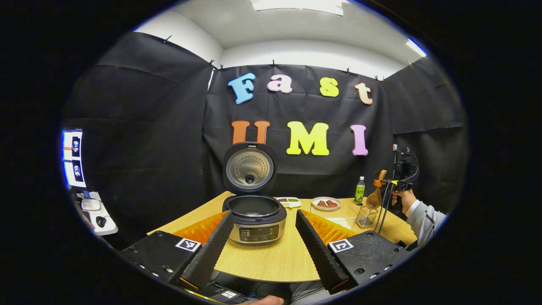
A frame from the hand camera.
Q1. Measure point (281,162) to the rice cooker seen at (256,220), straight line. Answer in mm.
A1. Roughly 702 millimeters.

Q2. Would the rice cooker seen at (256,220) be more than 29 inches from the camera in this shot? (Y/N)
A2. N

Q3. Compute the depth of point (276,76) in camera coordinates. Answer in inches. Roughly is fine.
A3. Looks like 41 inches.

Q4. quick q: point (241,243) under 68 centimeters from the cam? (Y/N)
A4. Y

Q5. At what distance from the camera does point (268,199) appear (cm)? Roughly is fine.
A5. Somewhere near 53 centimeters.

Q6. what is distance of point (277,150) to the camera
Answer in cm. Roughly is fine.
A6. Point (277,150) sits about 104 centimeters away.

